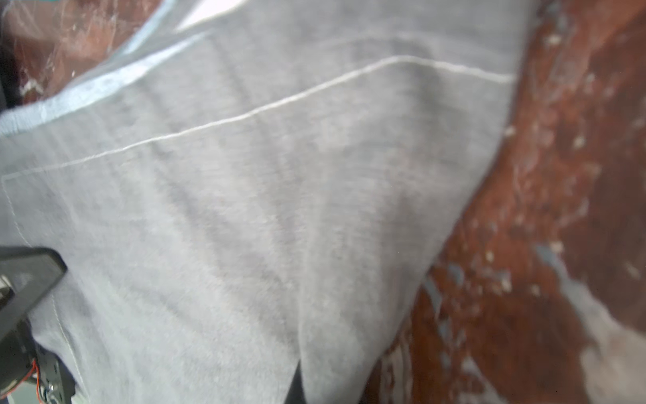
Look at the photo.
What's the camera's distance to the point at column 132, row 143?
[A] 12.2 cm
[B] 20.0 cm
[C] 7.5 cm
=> [A] 12.2 cm
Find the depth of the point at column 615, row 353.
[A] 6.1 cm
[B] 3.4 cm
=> [A] 6.1 cm
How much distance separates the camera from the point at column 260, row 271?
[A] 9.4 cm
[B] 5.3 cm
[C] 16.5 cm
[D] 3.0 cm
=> [A] 9.4 cm
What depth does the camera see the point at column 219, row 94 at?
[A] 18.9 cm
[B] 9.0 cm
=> [B] 9.0 cm
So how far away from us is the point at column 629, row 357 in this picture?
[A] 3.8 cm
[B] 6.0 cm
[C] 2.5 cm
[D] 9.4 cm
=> [B] 6.0 cm
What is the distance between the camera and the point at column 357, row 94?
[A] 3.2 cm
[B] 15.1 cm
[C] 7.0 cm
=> [C] 7.0 cm
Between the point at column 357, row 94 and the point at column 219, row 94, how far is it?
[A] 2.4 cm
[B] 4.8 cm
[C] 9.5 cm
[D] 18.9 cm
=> [B] 4.8 cm
